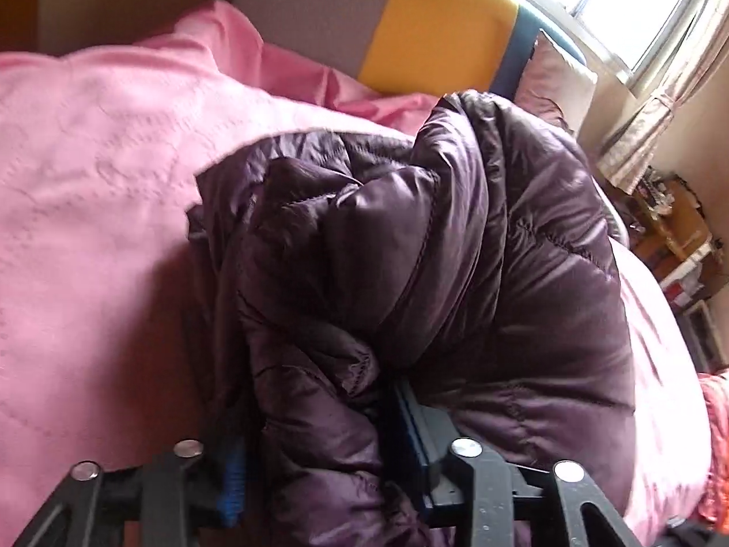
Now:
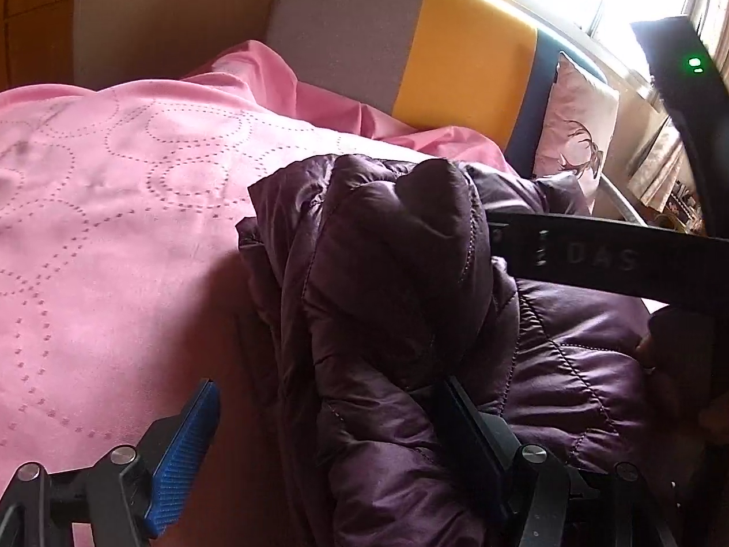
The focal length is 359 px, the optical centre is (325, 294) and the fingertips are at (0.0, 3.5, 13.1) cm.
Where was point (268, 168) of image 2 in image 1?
[217, 147]
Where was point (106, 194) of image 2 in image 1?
[56, 179]
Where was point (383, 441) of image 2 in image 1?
[319, 467]
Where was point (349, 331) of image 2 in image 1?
[286, 343]
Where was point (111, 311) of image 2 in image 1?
[61, 306]
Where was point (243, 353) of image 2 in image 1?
[189, 349]
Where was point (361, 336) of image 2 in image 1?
[299, 348]
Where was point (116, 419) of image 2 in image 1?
[69, 418]
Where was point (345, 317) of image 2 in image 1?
[280, 330]
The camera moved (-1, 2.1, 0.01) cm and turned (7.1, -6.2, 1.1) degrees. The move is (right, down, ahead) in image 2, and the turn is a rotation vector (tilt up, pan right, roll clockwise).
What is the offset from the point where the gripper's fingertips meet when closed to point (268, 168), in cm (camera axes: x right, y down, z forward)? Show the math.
Match in image 1: (217, 147)
Lens distortion: too large to triangulate
Depth by eye ≈ 28.2 cm
Right of the camera ≈ -4.7 cm
Down from the camera ≈ -10.5 cm
Offset = (right, down, depth) - fingertips = (-4.7, -10.5, 28.2) - (0.0, 3.5, 13.1) = (-4.7, -14.0, 15.1) cm
If I closed now, would that point be between the fingertips? no
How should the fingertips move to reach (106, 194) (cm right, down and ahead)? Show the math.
Match in image 1: (56, 179)
Lens distortion: too large to triangulate
Depth by eye ≈ 22.8 cm
Right of the camera ≈ -16.6 cm
Down from the camera ≈ -7.6 cm
Offset = (right, down, depth) - fingertips = (-16.6, -7.6, 22.8) - (0.0, 3.5, 13.1) = (-16.6, -11.1, 9.7) cm
If I closed now, would that point be between the fingertips? no
